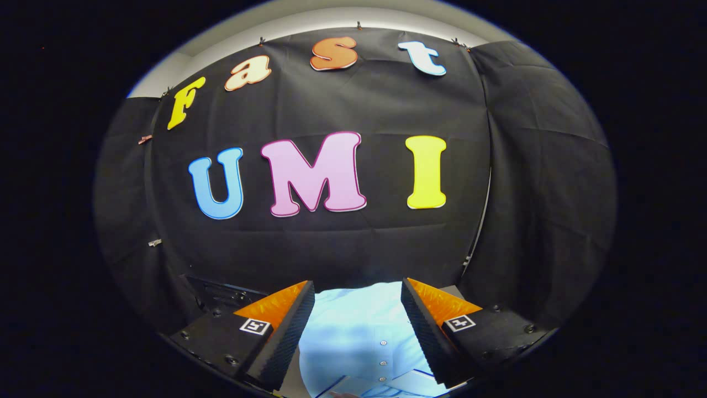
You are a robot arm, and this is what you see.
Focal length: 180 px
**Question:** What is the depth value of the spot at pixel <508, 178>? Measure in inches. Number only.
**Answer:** 21.3

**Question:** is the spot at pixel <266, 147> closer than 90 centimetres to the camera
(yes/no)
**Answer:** yes

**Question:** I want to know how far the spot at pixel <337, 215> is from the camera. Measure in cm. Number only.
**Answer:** 61.9

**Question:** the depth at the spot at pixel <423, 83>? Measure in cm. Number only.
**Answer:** 51.3

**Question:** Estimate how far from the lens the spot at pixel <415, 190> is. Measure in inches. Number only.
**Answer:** 24.1

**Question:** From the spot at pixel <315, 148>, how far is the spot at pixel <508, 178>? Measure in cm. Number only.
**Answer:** 76.3

